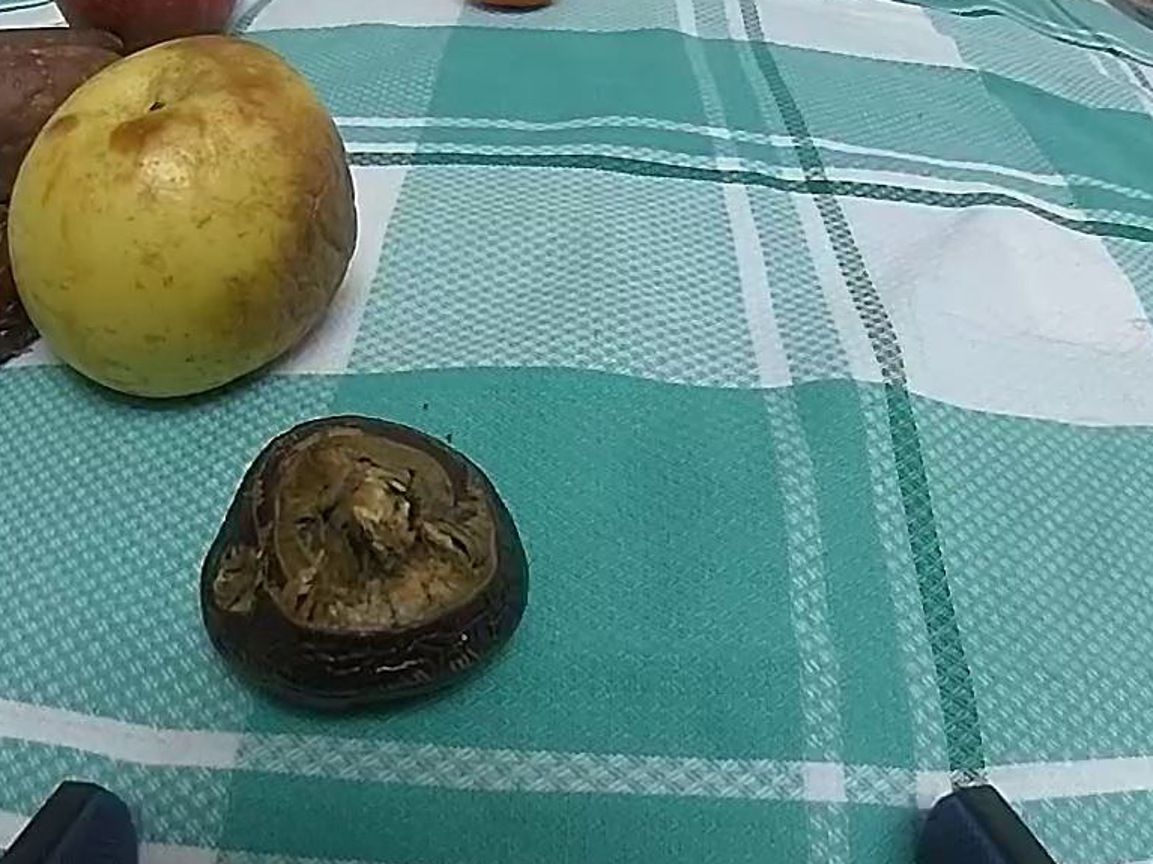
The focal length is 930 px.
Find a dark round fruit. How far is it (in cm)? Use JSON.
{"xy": [363, 573], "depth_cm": 10.7}
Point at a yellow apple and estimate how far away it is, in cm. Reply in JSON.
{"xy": [179, 214], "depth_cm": 12.7}
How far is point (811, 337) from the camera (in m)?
0.168
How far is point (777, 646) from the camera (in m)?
0.125
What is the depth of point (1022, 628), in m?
0.127
